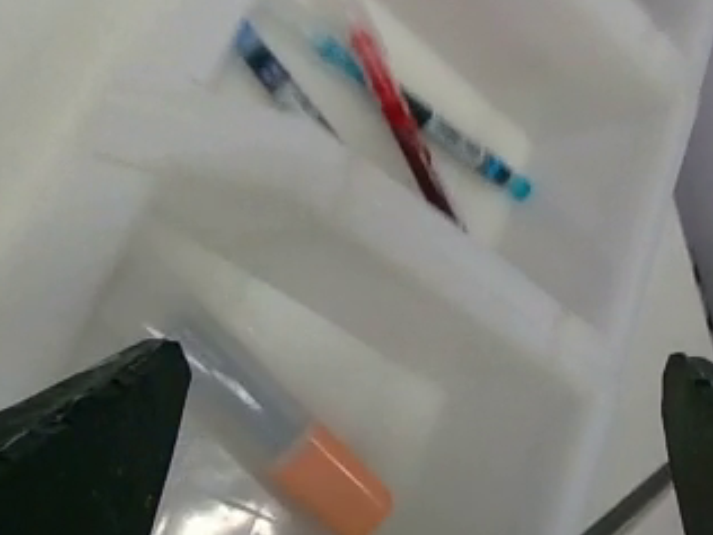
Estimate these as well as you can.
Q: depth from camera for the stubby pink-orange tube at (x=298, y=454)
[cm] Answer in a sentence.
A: Its depth is about 29.8 cm.
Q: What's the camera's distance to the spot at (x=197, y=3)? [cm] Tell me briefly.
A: 26.0 cm.
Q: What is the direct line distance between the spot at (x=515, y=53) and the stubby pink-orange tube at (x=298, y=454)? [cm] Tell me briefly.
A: Estimated: 17.2 cm.
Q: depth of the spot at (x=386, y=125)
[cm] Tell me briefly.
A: Looks like 33.4 cm.
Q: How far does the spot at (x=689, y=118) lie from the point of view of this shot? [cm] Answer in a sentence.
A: I'd say 32.7 cm.
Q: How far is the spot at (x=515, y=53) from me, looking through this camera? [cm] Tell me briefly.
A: Estimated at 34.1 cm.
